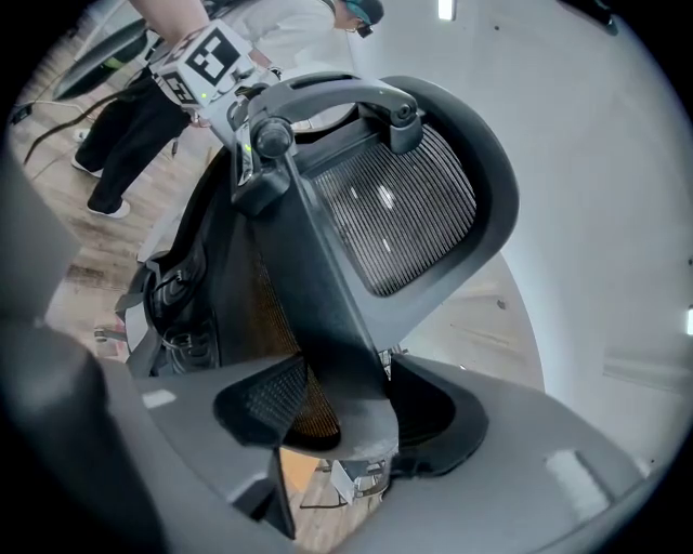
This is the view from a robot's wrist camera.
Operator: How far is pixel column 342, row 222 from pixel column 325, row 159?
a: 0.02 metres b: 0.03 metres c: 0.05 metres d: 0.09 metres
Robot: c
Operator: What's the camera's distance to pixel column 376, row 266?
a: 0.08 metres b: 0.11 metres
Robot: b
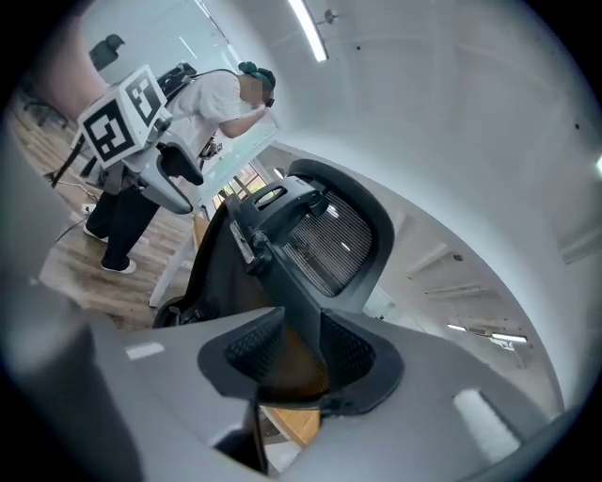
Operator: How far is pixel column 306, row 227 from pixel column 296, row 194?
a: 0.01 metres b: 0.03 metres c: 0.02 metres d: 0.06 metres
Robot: d
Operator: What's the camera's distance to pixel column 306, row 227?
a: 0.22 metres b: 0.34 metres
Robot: a
